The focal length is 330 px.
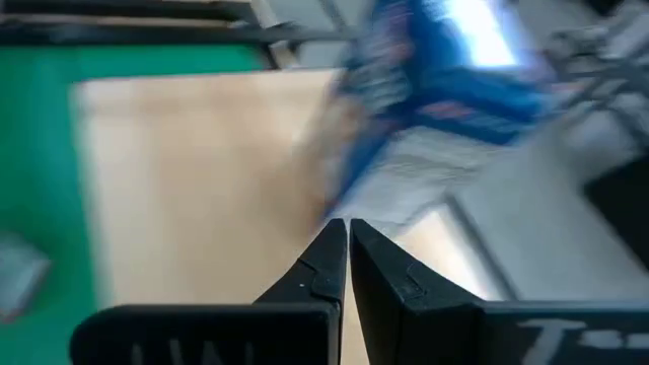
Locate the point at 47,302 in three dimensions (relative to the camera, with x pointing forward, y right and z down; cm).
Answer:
(24.6, -20.7, 9.2)

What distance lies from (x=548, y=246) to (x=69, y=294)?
72.86 inches

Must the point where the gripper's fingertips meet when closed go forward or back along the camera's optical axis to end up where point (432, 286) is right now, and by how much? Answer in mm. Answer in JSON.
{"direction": "back", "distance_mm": 46}

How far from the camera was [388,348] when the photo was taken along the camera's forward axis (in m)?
0.066

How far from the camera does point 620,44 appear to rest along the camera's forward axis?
220.3 cm

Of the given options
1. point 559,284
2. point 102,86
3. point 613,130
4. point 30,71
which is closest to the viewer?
point 102,86

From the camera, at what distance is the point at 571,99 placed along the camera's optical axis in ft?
7.565

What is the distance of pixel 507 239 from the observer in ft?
4.957

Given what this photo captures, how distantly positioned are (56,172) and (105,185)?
0.626ft

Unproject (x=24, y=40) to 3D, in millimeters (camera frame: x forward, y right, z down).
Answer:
(348, -317, -150)

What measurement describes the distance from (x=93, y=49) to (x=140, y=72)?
0.058 m

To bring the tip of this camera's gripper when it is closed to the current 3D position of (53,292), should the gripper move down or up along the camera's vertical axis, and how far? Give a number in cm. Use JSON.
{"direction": "down", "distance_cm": 6.8}

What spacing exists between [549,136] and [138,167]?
247.8 centimetres

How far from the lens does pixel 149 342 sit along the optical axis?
0.114ft

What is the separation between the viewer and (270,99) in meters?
0.223

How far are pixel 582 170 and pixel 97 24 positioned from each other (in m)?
2.465

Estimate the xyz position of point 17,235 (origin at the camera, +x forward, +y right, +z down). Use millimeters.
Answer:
(262, -244, 44)

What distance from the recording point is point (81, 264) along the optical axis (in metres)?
0.266

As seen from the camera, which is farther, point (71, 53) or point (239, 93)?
point (71, 53)

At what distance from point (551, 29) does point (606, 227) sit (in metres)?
2.039

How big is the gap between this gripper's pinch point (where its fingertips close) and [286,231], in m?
0.075

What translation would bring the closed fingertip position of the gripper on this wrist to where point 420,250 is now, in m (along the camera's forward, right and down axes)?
(0.089, 0.049, 0.024)

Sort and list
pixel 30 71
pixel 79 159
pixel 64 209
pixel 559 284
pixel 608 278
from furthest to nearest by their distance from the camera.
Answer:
pixel 608 278
pixel 559 284
pixel 30 71
pixel 79 159
pixel 64 209

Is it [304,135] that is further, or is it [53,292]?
[53,292]

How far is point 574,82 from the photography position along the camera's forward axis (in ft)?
7.604

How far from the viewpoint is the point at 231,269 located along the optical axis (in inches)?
6.26

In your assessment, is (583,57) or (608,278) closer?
(608,278)
